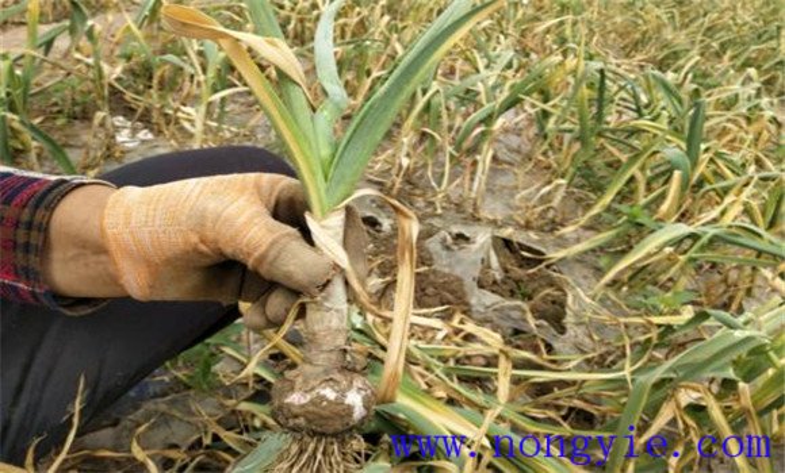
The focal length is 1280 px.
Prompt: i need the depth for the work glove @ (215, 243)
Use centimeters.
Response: That's 80.0 cm.

